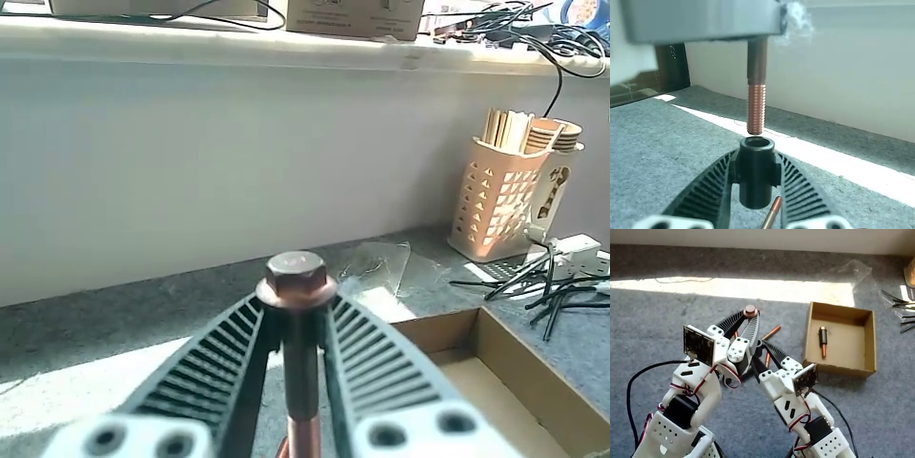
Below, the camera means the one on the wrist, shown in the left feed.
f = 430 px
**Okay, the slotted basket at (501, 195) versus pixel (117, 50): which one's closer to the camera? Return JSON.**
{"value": "pixel (117, 50)"}

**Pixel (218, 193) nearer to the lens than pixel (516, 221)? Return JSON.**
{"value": true}

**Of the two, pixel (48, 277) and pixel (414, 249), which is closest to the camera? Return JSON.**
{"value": "pixel (48, 277)"}

